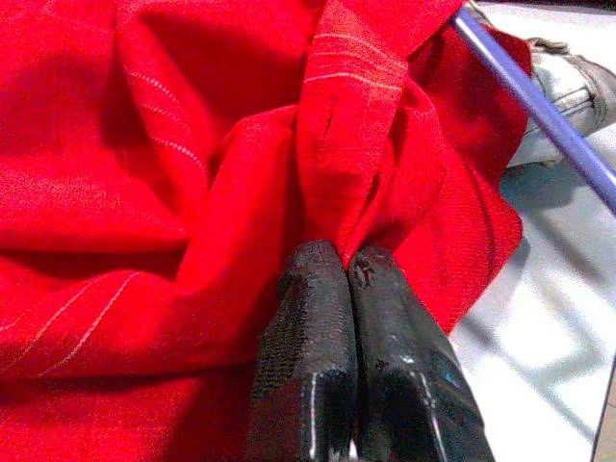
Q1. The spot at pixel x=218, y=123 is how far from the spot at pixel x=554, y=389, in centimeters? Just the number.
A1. 14.9

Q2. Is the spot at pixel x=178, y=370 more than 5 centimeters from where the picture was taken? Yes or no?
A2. yes

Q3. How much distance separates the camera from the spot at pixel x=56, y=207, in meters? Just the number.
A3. 0.096

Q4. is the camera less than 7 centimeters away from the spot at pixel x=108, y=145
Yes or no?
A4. no

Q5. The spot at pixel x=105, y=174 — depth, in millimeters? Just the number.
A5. 109

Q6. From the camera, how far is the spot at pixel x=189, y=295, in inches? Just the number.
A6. 3.5

